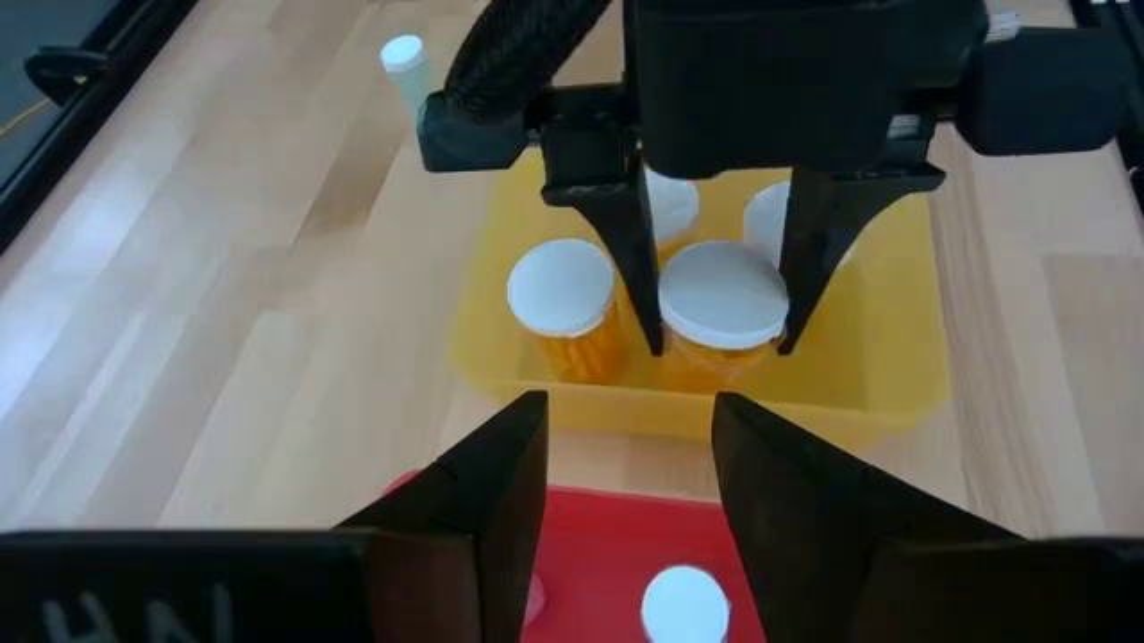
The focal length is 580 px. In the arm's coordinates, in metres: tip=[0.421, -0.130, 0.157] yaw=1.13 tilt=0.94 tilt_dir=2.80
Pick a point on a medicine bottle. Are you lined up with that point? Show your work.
Medicine bottle: at (719, 320)
Where the gripper would land, going straight down: (654, 582)
Offset right in the picture: about 0.030 m
Offset up in the picture: about 0.066 m
Picture right, in the arm's axes = (cos(yaw), sin(yaw)) = (cos(1.13), sin(1.13)) = (0.427, 0.904)
Picture up, in the arm's axes = (-sin(yaw), cos(yaw)) = (-0.904, 0.427)
Move = offset right * picture right + offset up * picture up = 0.030 * (0.427, 0.904) + 0.066 * (-0.904, 0.427) = (-0.047, 0.055) m
Goal = tip + move = (0.421, -0.130) + (-0.047, 0.055) = (0.374, -0.075) m
Distance to move = sqrt((-0.047)^2 + 0.055^2) = 0.072 m
Lined up (within 0.02 m)? 0.072 >= 0.02, so no
